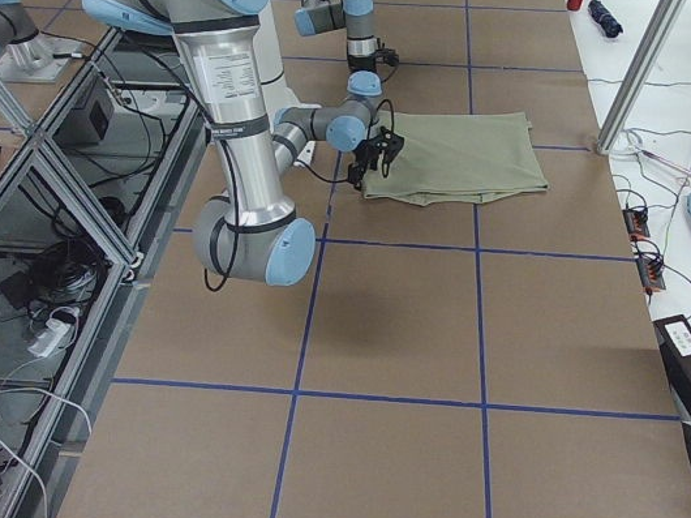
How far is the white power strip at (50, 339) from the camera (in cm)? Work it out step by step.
Opposite edges: (38, 356), (61, 322)
Actual size: about 16.2 cm
Apparent size = sqrt((61 - 38)^2 + (356 - 322)^2) = 41 px
Focal length: about 480 px
Depth = focal length * actual size / apparent size = 480 * 16.2 / 41 = 189.7 cm
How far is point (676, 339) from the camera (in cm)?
112.9
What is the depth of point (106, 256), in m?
2.05
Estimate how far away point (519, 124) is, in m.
1.48
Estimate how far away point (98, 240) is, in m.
1.98
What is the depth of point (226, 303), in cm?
115.0
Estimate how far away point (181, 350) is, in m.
1.08
